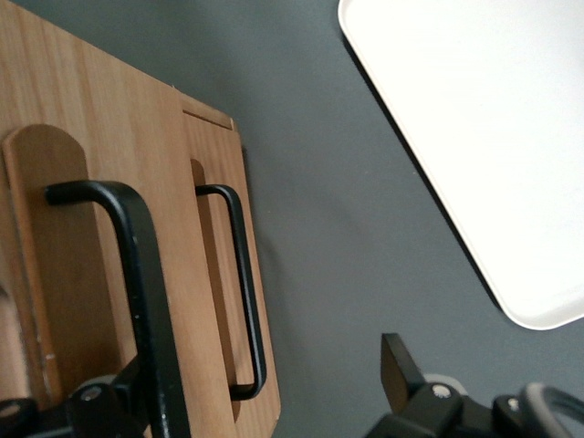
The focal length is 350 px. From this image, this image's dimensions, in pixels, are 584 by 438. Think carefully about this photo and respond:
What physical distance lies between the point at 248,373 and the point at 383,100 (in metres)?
0.285

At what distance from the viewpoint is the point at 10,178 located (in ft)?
0.410

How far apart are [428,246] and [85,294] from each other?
30.9 cm

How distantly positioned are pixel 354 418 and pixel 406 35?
412 millimetres

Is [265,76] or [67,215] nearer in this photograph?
[67,215]

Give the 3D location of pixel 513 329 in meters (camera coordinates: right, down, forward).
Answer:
(0.218, 0.111, 0.350)

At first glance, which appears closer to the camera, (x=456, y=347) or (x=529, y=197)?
(x=529, y=197)

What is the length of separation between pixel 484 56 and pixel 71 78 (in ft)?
1.108

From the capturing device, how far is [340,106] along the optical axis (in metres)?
0.361

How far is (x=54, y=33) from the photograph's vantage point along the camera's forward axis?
0.529 ft

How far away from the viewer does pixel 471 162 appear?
13.37 inches

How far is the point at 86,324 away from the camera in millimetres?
141

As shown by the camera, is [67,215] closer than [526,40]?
Yes

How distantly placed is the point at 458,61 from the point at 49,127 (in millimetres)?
337

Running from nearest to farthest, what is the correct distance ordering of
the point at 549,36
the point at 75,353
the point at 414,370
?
the point at 414,370, the point at 75,353, the point at 549,36

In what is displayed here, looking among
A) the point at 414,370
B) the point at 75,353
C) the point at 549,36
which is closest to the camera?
the point at 414,370

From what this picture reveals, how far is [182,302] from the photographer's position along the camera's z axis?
0.214m

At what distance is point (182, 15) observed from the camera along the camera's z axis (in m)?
0.386

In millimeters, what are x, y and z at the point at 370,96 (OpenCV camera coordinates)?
(74, -124, 354)

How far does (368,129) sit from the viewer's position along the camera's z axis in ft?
1.174

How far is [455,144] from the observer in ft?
1.118

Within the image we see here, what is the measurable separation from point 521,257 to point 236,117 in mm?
325

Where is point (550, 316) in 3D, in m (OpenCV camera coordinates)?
(0.248, 0.094, 0.339)
